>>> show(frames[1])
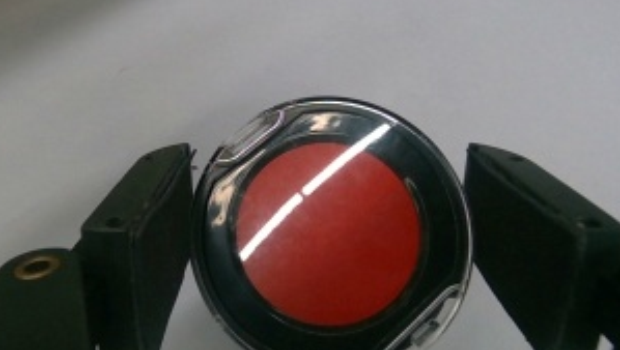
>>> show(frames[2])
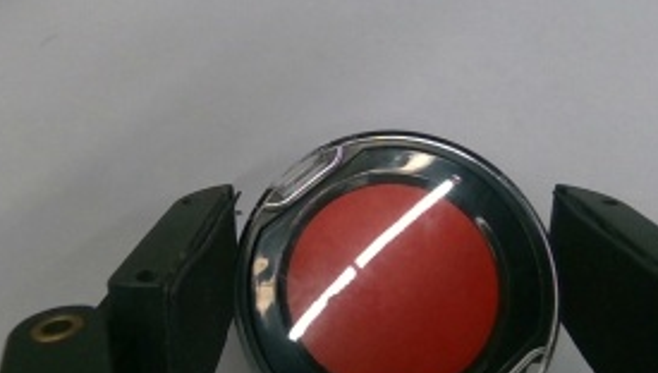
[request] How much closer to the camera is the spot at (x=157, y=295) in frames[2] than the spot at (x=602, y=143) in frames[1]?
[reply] 123 mm
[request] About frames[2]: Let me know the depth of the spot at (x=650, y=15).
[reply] 147 mm
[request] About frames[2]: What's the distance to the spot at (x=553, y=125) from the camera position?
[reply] 134 mm
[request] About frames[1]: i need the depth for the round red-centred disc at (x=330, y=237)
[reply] 85 mm
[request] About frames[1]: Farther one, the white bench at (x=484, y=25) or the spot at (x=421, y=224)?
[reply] The white bench at (x=484, y=25)
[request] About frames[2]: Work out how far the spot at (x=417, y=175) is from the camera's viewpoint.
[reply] 91 mm
